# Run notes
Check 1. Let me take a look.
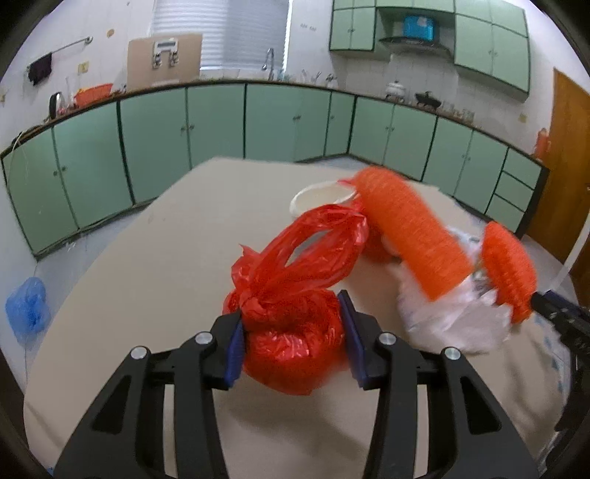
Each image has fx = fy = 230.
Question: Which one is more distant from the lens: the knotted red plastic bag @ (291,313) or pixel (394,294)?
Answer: Pixel (394,294).

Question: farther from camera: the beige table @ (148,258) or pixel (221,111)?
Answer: Pixel (221,111).

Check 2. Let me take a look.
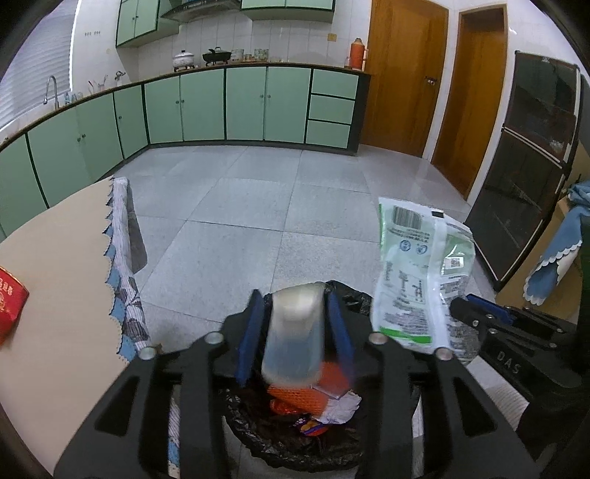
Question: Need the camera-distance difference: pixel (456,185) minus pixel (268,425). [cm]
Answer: 150.0 cm.

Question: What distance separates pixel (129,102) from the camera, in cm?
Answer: 140.6 cm.

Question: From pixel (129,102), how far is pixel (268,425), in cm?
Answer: 251.5 cm.

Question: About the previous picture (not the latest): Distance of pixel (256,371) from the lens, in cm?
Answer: 9.1 cm.

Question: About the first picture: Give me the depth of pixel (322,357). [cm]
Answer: 8.9 cm.

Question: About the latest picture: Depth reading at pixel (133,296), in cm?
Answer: 14.4 cm.

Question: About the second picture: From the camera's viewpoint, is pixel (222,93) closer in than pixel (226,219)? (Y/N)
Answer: N.

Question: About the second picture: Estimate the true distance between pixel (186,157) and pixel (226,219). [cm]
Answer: 108.9 cm.

